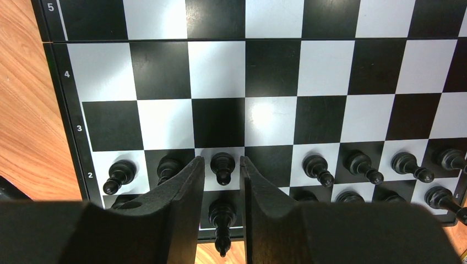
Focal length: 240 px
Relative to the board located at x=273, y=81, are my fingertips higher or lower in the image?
lower

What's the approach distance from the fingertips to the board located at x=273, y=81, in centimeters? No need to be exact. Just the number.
3

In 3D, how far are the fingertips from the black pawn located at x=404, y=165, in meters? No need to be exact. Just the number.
0.12

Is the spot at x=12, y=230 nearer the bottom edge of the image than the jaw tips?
yes

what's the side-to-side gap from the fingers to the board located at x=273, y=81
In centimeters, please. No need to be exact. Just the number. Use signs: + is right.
+3

